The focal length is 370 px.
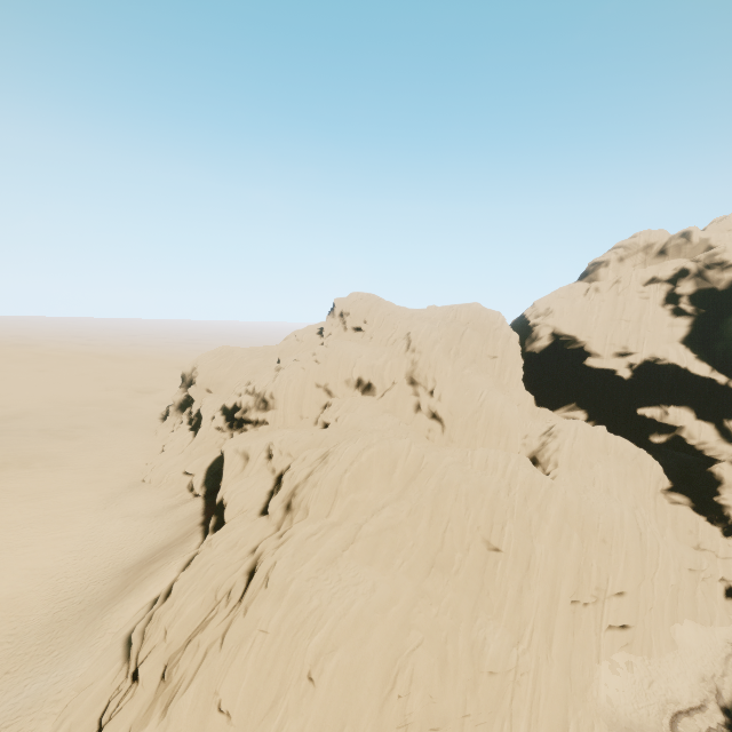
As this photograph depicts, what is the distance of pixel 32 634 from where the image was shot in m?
24.3

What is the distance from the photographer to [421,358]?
44.3m

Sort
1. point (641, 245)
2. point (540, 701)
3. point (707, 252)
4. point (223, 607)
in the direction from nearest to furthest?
point (223, 607) < point (540, 701) < point (707, 252) < point (641, 245)

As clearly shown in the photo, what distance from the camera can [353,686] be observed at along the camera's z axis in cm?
1592

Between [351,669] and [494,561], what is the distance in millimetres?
14590

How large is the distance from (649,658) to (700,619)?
310 inches

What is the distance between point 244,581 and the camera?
810 inches

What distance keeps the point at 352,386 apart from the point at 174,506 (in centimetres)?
2407

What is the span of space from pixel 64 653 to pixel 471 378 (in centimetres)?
4208

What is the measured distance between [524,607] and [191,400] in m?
57.9

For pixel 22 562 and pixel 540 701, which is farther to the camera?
pixel 22 562

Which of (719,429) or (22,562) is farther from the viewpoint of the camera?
(719,429)

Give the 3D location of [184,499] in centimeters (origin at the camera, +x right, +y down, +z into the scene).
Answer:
(-2113, 1553, 4266)

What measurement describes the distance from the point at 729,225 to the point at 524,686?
69.7m

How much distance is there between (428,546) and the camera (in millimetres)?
24984

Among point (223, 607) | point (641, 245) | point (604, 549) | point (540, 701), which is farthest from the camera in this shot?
point (641, 245)

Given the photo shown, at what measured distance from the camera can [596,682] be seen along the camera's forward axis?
2634 centimetres

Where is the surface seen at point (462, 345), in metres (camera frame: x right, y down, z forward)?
(13.01, -2.69, 49.25)

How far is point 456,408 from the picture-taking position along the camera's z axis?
1563 inches

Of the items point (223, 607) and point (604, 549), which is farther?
point (604, 549)

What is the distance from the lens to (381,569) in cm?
2162

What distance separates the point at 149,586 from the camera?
27.0m

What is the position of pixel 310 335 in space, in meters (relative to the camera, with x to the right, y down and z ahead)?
(-8.82, -4.82, 58.19)
